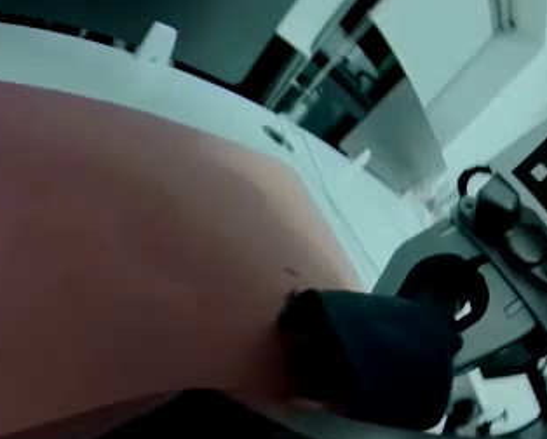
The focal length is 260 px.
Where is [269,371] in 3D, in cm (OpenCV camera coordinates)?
(0.1, 8.3, 13.2)

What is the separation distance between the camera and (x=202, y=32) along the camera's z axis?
0.349 metres

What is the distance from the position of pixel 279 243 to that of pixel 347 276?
10.5cm

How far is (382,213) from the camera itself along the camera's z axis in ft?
2.174

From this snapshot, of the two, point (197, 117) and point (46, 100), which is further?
point (197, 117)

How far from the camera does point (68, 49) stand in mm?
212

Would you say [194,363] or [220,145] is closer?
[194,363]

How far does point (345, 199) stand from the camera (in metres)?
0.486

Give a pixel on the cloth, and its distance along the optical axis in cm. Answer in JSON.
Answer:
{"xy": [373, 352], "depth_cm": 11.7}

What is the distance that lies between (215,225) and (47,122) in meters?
0.135

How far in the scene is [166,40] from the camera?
319mm

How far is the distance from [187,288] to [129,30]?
36.3 centimetres

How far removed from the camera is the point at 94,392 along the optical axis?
0.217 ft

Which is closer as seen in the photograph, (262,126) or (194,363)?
(194,363)

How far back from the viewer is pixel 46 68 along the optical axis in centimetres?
16.7

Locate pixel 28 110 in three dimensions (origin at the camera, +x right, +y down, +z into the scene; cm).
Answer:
(-15.4, -8.2, 12.4)

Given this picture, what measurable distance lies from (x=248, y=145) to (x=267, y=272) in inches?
7.56

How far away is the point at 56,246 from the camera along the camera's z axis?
89 millimetres
